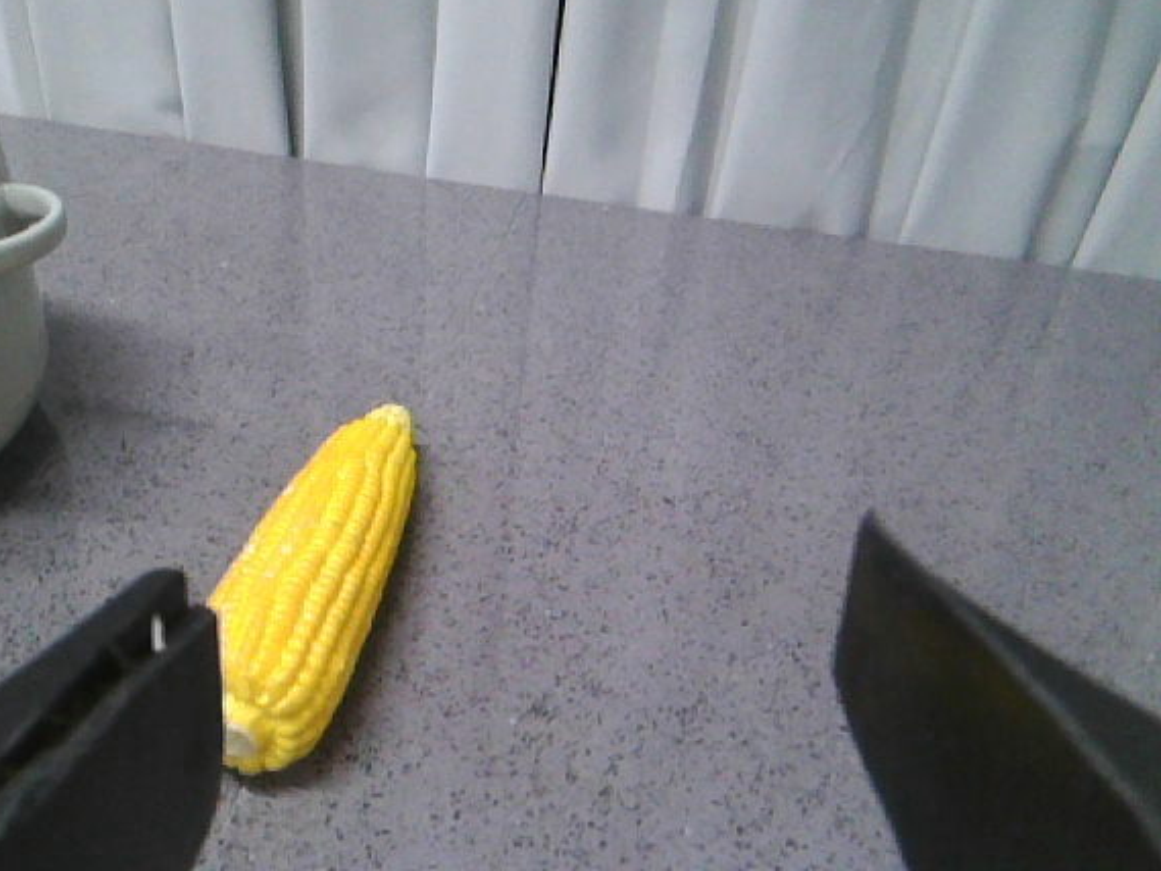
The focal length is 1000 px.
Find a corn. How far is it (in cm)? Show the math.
Location: (294, 604)
Edge pixels: (239, 557), (374, 609)
Apparent size = sqrt((374 - 239)^2 + (609 - 557)^2) = 145 px
True size: about 4.8 cm
Distance from the camera = focal length * true size / apparent size = 1000 * 4.8 / 145 = 33.1 cm
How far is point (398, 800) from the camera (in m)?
0.309
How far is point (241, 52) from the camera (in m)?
0.754
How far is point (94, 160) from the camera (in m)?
0.747
